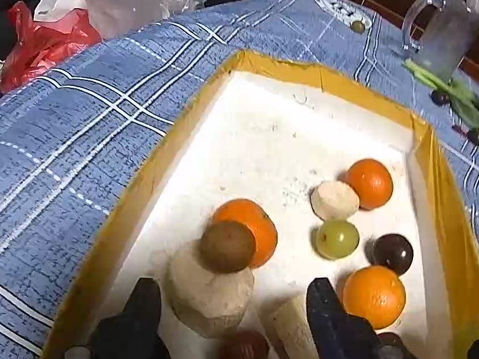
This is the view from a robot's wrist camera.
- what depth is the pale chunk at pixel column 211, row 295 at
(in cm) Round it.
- Approx. 14 centimeters
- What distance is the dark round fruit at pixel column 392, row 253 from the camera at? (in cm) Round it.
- Approx. 20 centimeters
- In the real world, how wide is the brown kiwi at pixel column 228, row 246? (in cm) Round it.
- Approx. 2 centimeters
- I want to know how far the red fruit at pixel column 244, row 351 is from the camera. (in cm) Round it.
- Approx. 14 centimeters
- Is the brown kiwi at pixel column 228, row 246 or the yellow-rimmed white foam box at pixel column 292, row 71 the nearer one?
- The brown kiwi
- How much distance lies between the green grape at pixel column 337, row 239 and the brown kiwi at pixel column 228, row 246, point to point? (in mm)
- Approx. 84 millimeters
